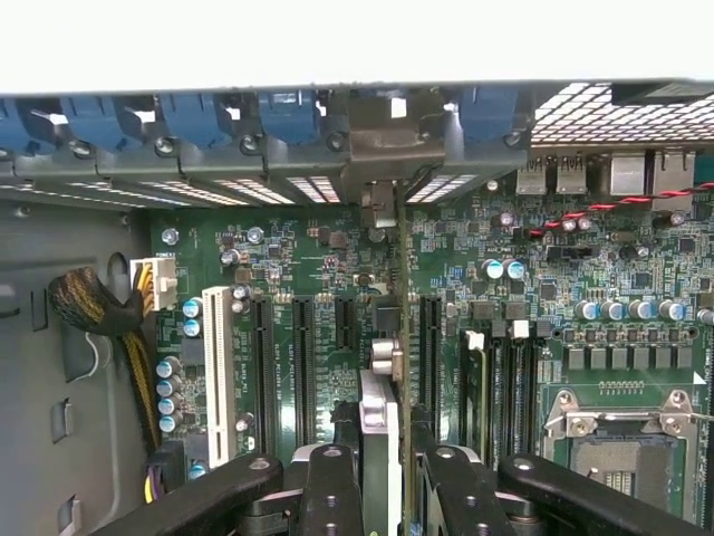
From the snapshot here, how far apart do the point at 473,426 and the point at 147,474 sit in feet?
0.507

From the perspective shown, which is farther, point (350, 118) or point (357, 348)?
point (357, 348)

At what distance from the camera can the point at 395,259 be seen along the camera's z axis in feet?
0.703

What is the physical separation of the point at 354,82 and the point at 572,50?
0.102 feet

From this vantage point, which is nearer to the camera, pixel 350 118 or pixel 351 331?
pixel 350 118

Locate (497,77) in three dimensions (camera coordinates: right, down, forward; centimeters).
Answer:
(2.0, -2.8, 6.2)

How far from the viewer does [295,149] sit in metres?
0.104

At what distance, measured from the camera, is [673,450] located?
21.8 cm

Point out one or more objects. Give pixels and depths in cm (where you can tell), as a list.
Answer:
- motherboard (625,303): 21.4 cm
- gpu (379,419)

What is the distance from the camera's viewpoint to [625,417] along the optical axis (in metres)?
0.209

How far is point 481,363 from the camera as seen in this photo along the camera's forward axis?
0.613 feet

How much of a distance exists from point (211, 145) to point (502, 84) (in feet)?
0.214

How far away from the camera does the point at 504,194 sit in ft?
0.691

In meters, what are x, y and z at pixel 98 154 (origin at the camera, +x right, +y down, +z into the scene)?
(-0.062, -0.028, 0.104)

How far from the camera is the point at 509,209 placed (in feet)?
0.695

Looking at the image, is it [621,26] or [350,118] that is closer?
[621,26]

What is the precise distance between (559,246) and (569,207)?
1.9cm

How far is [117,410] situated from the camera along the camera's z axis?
19.8cm
